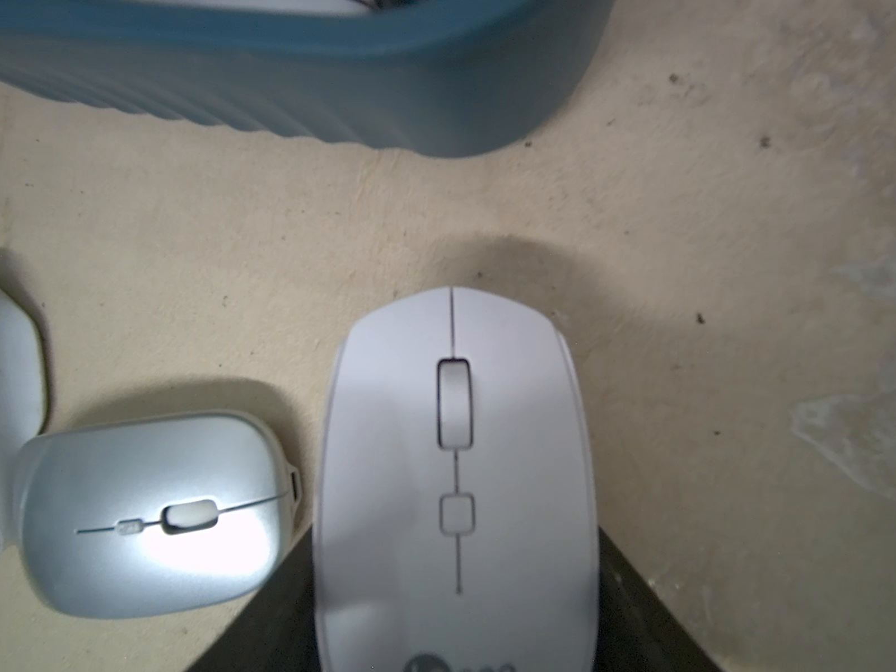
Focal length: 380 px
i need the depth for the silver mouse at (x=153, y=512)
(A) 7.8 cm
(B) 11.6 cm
B
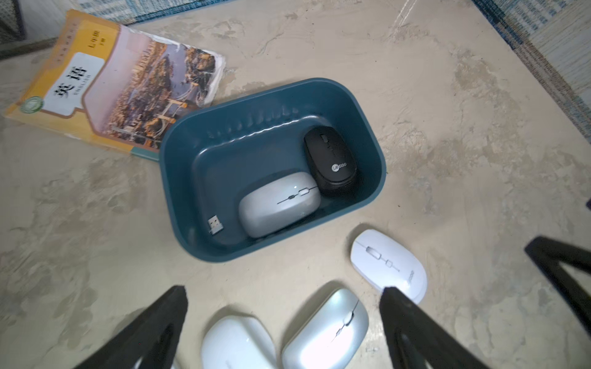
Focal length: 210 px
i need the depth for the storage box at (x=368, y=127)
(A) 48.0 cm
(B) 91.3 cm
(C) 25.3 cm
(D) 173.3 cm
C
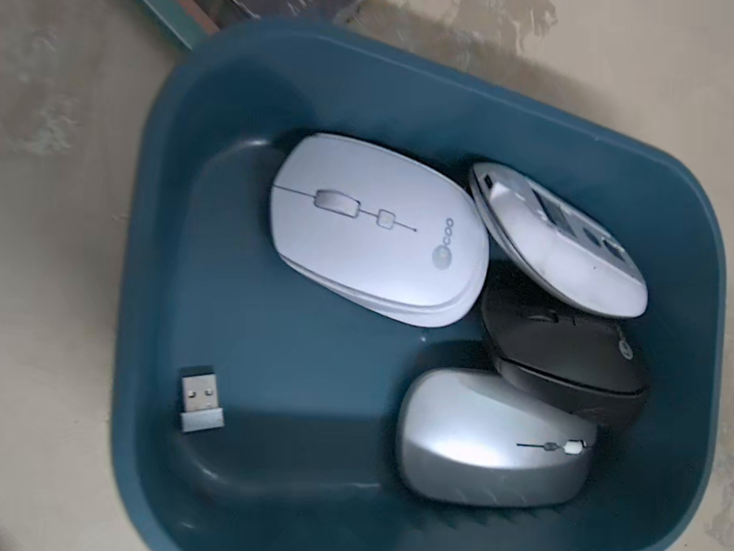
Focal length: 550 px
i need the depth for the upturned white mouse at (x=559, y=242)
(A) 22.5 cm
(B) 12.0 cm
A
